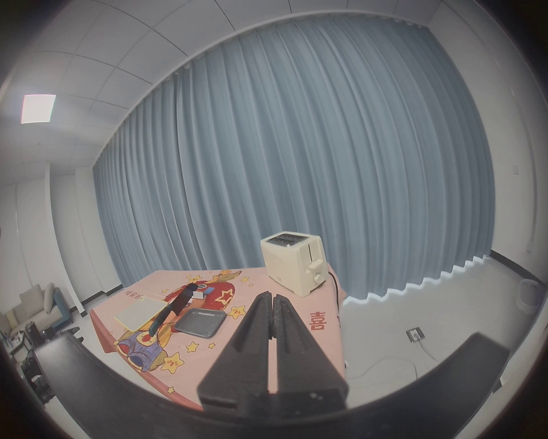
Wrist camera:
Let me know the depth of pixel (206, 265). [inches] 52.2
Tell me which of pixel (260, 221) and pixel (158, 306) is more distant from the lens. pixel (260, 221)
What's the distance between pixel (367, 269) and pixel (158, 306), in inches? 54.0
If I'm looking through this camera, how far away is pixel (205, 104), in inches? 42.4
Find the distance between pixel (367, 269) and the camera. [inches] 41.5
